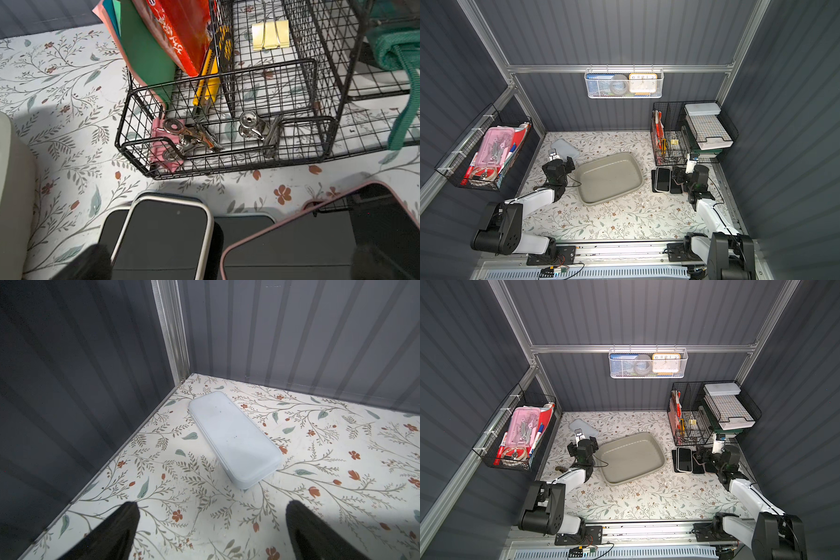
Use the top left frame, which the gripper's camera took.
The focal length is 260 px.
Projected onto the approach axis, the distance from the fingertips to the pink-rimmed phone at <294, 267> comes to 0.07 m.
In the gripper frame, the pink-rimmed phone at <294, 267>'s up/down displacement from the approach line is 0.11 m down.
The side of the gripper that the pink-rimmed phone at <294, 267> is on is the right.
